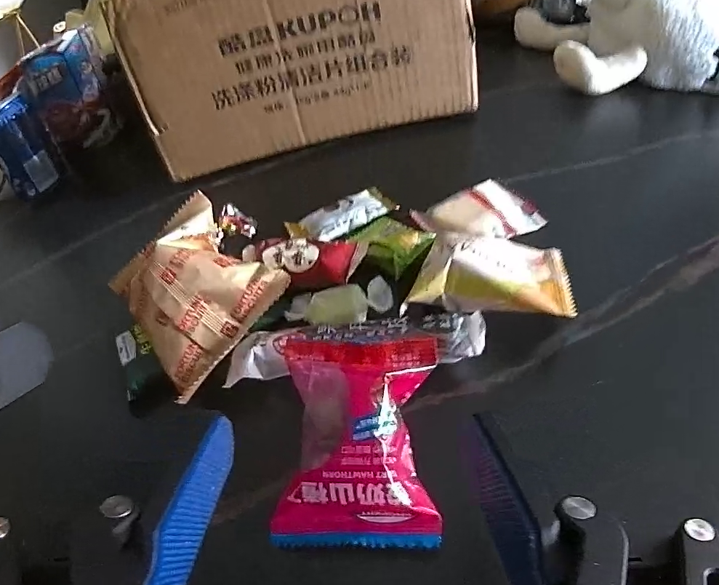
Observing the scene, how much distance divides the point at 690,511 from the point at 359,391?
13.0cm

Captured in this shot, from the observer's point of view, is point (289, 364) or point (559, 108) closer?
point (289, 364)

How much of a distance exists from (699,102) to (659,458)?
348 millimetres

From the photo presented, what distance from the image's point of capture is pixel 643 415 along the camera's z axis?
5.64 inches

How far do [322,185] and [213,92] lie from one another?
95 millimetres

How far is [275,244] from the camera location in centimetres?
21.4

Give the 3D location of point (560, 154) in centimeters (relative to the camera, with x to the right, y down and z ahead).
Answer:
(13.0, -8.9, 25.9)

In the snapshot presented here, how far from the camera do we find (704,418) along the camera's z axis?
0.13m

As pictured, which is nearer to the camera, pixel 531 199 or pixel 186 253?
pixel 186 253

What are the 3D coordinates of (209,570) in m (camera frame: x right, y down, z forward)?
(-0.054, 0.101, 0.133)

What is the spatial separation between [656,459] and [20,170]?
0.52m

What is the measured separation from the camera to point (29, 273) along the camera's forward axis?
0.28 m

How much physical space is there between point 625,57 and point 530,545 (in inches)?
15.29

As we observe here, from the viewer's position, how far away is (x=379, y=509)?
0.419 feet

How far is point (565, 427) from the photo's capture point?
14.8cm

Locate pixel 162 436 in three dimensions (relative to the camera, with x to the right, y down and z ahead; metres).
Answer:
(-0.085, 0.062, 0.174)

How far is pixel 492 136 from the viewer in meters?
0.28

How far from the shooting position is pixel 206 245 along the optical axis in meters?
0.19

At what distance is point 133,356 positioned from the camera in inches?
7.52

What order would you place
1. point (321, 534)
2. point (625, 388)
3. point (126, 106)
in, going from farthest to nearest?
1. point (126, 106)
2. point (625, 388)
3. point (321, 534)

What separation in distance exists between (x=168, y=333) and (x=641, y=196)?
261mm

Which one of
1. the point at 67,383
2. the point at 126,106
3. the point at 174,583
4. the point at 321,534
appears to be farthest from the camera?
the point at 126,106

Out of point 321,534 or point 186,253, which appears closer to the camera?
point 321,534
